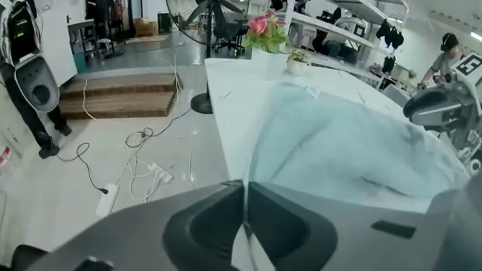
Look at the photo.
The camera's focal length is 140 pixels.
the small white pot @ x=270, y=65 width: 3.0 in
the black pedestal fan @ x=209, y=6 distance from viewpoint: 36.3 in
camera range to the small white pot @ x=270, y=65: 12.0 in
